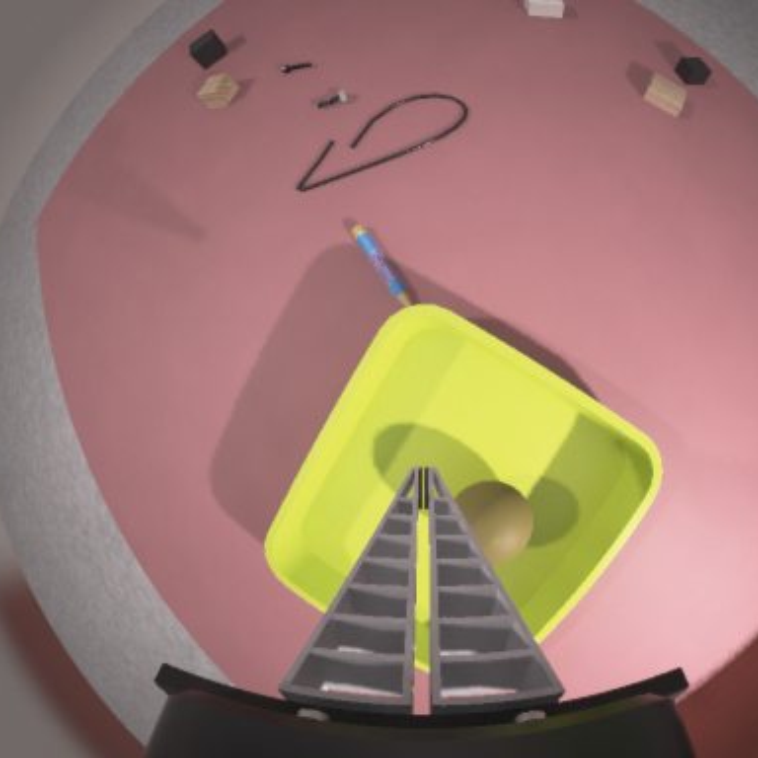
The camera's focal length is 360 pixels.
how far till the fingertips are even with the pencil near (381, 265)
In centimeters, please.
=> ~15.6 cm
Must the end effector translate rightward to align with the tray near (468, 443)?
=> Yes
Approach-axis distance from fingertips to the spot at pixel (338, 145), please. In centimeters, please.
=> ~21.6 cm
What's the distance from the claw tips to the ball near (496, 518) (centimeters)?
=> ~8.8 cm
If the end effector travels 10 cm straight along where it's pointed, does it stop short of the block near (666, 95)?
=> Yes
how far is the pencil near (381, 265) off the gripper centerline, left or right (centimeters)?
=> Left by 3.1 cm
